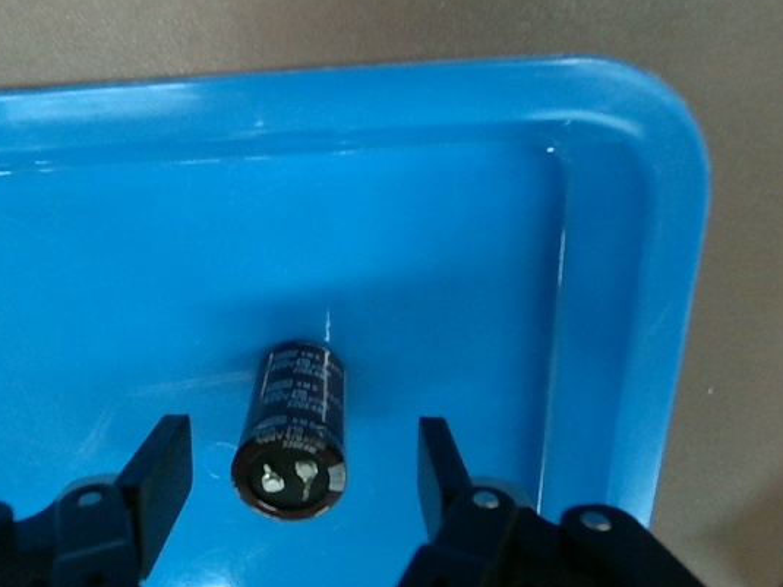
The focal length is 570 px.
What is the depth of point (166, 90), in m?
0.129
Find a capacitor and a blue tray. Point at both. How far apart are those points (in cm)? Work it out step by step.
Capacitor: pixel (296, 434), depth ≈ 13.8 cm
Blue tray: pixel (627, 271), depth ≈ 15.0 cm
Offset in the image plane ≈ 9.6 cm
Depth offset = 15.0 - 13.8 = 1.2 cm
Distance = sqrt(offset in the image plane^2 + depth offset^2) = sqrt(9.6^2 + 1.2^2) = 9.7 cm
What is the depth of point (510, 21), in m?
0.150
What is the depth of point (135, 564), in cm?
8.8
